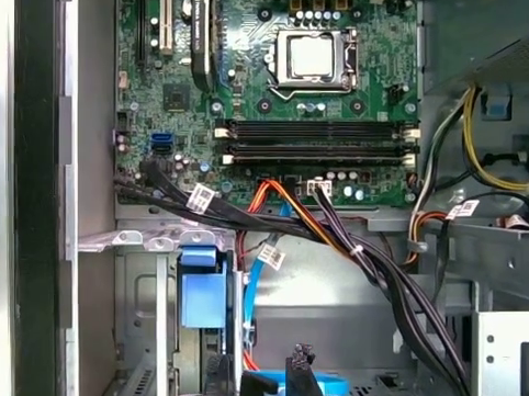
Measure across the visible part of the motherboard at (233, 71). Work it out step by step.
Real size: about 24.3 cm
Edges: (116, 71), (416, 71)
Size in the image = 416 - 116 = 300 px
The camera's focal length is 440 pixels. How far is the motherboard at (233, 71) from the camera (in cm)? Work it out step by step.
Distance from the camera = focal length * real size / size in the image = 440 * 24.3 / 300 = 35.6 cm
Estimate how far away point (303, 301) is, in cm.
36.9
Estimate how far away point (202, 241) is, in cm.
21.0
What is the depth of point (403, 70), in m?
0.351
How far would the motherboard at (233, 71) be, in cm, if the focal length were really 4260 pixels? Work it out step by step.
Distance from the camera = focal length * real size / size in the image = 4260 * 24.3 / 300 = 345.1 cm
